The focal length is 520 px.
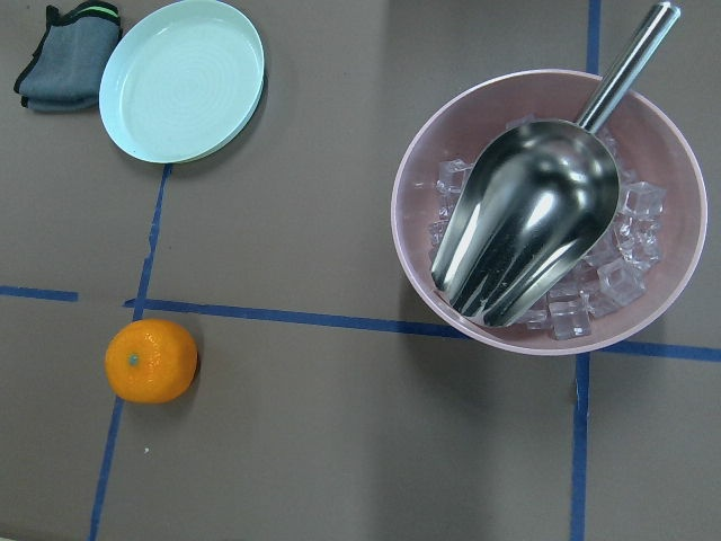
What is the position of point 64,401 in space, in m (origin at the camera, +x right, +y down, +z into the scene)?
(-0.285, 0.128, 0.499)

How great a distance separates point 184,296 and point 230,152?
15.0cm

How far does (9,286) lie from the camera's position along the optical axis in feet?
1.782

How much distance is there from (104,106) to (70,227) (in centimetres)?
13.1

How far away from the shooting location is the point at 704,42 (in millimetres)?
441

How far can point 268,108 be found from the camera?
20.54 inches

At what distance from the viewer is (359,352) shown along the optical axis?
1.467ft

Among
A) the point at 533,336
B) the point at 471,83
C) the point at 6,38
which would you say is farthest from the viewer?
the point at 6,38

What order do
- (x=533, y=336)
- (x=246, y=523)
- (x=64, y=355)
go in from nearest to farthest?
(x=533, y=336) < (x=246, y=523) < (x=64, y=355)

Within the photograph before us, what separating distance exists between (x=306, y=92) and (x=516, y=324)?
1.001 ft

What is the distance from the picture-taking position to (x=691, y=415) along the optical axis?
1.255 ft

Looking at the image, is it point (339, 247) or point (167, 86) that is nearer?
point (339, 247)

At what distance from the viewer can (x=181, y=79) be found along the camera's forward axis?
0.549 metres

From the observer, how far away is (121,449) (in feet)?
1.558

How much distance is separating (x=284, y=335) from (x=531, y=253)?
226 millimetres

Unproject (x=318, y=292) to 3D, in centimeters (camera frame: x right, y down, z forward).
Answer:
(-3.9, 2.1, 46.7)

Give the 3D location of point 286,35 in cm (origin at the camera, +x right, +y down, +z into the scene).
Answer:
(-7.8, -24.0, 53.7)

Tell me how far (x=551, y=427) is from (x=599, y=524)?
0.074 meters

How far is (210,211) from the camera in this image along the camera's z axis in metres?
0.511

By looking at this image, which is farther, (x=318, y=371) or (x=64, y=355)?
(x=64, y=355)

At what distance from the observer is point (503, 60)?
0.478m

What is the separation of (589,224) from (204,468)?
0.368 metres

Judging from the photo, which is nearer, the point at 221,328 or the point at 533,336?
the point at 533,336
